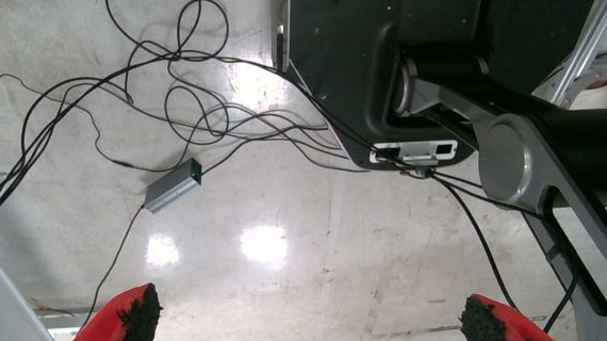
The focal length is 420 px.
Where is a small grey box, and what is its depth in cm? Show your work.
Location: (173, 185)
Endpoints: (142, 204), (201, 167)
Apparent span = sqrt((201 - 142)^2 + (204 - 167)^2) = 70 px
Physical span ≈ 23.1 cm
Distance from the camera = focal length * physical span / apparent span = 420 * 23.1 / 70 = 138.6 cm
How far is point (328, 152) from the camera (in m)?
1.407
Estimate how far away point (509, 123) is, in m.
0.503
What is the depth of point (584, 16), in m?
0.845
